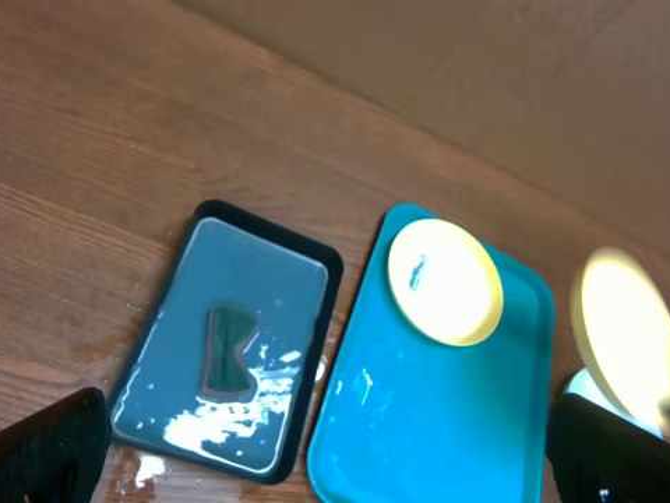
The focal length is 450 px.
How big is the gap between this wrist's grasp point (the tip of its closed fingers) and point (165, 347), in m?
0.418

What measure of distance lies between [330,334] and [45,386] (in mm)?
299

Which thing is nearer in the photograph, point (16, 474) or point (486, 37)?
point (16, 474)

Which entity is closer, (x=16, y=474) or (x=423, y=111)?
(x=16, y=474)

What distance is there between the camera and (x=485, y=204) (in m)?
0.755

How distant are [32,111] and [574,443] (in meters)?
0.622

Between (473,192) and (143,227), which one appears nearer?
(143,227)

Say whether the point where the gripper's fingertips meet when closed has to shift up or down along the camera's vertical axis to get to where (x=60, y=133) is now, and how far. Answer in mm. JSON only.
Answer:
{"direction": "up", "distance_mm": 172}

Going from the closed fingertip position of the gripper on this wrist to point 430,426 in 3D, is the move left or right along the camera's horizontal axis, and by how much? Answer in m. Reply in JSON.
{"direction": "right", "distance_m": 0.119}

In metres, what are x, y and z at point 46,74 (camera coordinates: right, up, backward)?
(-0.352, 0.216, -0.545)

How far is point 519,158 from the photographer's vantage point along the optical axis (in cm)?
78.7

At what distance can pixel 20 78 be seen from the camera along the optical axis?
53.0 centimetres

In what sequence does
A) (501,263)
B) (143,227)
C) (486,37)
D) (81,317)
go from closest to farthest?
1. (81,317)
2. (143,227)
3. (486,37)
4. (501,263)

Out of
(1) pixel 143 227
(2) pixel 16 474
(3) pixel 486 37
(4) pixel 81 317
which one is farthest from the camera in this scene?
(3) pixel 486 37

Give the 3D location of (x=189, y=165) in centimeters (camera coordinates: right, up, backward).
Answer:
(-18.5, 10.9, -57.2)

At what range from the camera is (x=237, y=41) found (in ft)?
2.263

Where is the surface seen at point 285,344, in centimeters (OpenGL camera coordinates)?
(-5.7, -10.7, -52.0)

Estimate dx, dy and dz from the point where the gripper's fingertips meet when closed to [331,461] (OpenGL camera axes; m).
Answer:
(-0.002, -0.195, -0.397)

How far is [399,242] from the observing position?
0.638 m

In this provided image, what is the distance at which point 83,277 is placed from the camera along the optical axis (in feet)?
1.541

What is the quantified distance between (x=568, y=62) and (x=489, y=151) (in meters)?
0.194

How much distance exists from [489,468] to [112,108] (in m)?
0.650

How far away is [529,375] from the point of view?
646 millimetres

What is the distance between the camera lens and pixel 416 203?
69.6 centimetres

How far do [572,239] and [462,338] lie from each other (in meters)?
0.343

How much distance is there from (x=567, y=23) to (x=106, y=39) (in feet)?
1.982

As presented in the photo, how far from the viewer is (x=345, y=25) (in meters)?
0.652
